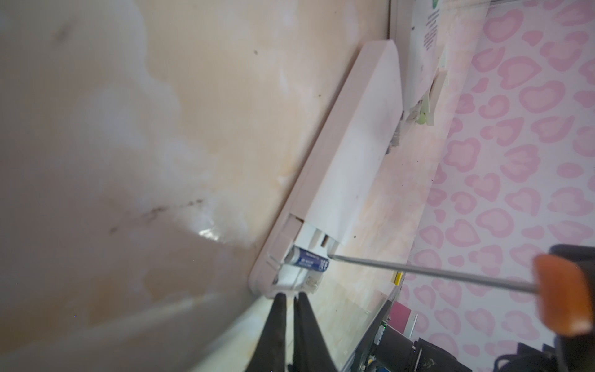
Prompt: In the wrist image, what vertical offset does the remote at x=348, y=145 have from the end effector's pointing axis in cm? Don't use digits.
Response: six centimetres up

